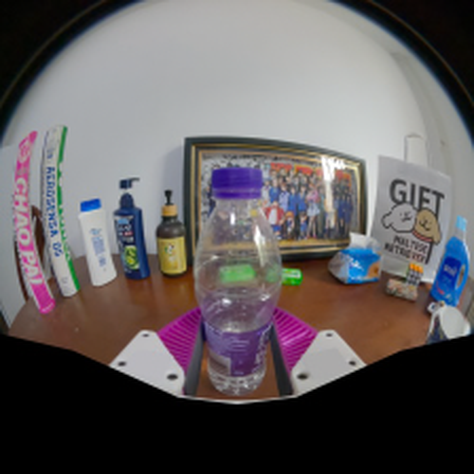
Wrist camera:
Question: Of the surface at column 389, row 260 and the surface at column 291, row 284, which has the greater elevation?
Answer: It's the surface at column 389, row 260.

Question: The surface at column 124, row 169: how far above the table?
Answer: Its height is 27.5 cm.

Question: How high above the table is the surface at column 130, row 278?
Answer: It's 0.0 cm up.

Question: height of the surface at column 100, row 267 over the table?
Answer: It's 4.4 cm up.

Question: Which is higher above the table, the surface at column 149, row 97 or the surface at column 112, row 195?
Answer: It's the surface at column 149, row 97.

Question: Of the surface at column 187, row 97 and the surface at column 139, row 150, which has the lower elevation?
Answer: It's the surface at column 139, row 150.

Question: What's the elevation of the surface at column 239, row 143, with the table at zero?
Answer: It's 32.6 cm up.

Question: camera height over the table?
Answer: It's 22.1 cm up.

